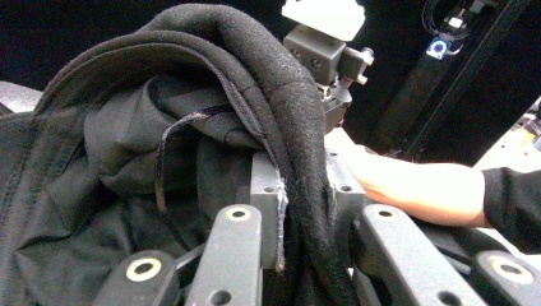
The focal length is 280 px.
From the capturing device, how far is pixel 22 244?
16.3cm

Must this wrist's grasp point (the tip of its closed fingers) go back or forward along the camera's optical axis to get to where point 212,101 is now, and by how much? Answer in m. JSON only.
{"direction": "forward", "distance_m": 0.027}

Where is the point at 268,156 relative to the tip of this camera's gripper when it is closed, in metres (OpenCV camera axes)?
(-0.010, -0.006, -0.010)

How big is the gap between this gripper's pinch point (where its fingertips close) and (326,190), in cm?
3.2

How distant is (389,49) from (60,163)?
1.354 metres

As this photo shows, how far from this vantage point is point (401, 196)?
0.337 meters

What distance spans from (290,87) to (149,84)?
0.093 metres

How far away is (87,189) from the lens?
17.7cm

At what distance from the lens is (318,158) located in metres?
0.083

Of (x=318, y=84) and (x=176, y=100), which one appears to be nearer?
(x=176, y=100)

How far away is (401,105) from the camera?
4.501 ft

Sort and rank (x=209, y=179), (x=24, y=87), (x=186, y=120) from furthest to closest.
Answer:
(x=24, y=87) → (x=209, y=179) → (x=186, y=120)

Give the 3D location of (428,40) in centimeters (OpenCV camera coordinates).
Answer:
(69.8, -50.2, 121.9)

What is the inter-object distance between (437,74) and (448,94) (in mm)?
104

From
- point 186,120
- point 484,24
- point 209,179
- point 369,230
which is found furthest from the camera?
point 484,24

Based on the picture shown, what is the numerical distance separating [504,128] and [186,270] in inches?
58.70

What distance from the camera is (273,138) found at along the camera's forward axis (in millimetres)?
89

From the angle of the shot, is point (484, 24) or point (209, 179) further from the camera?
point (484, 24)

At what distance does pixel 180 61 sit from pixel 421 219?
1.231 ft

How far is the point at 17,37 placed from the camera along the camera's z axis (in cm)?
122.4

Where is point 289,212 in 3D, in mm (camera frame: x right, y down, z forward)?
(6, 18, 87)

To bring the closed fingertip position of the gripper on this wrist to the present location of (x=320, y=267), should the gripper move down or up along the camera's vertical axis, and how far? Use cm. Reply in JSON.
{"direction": "down", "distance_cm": 2.5}

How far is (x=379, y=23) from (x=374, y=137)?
0.606 meters

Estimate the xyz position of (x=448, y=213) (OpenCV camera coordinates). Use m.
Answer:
(0.221, 0.075, 0.342)

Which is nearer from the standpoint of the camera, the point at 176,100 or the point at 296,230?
the point at 296,230

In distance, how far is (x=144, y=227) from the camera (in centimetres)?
18.4

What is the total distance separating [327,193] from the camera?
8.2 centimetres
